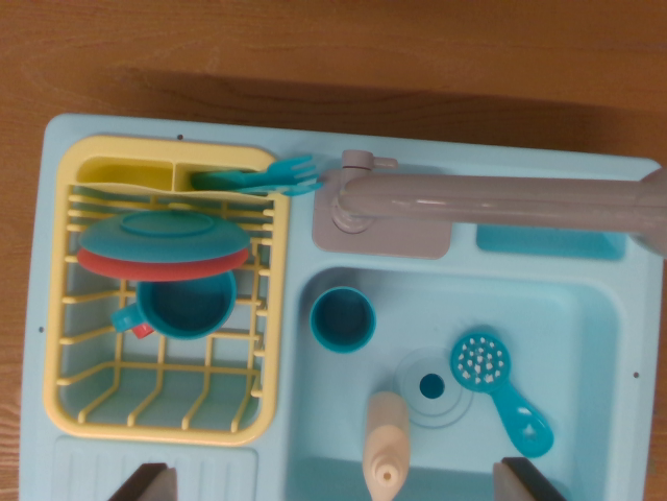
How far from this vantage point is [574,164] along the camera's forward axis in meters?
0.394

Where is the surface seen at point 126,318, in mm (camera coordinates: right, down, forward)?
(-126, 37, 380)

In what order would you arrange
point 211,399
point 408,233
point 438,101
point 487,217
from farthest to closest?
1. point 438,101
2. point 211,399
3. point 408,233
4. point 487,217

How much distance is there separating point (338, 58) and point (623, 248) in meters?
0.252

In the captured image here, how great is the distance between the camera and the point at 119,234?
1.183 feet

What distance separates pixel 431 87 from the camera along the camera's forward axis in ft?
1.634

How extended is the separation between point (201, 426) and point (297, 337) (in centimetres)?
8.0

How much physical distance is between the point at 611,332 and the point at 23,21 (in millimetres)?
488

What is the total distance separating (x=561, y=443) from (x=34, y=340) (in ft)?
1.189

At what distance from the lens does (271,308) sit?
15.41 inches

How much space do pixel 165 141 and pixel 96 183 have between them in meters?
0.050

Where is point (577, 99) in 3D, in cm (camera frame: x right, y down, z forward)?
(18.7, -12.2, 49.9)

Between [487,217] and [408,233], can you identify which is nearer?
[487,217]

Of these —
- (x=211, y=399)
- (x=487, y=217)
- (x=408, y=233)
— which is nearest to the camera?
(x=487, y=217)

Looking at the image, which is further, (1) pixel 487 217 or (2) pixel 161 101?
(2) pixel 161 101

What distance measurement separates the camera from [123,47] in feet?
1.640

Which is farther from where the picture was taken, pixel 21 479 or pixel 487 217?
pixel 21 479

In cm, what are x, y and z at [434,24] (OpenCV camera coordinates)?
(7.5, -18.0, 49.7)

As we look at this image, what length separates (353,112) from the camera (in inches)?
19.62

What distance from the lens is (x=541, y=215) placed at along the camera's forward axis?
21.5cm

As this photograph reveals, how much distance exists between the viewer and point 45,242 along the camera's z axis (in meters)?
0.400

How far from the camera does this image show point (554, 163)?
1.292 feet

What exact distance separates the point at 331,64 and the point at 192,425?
28.7cm
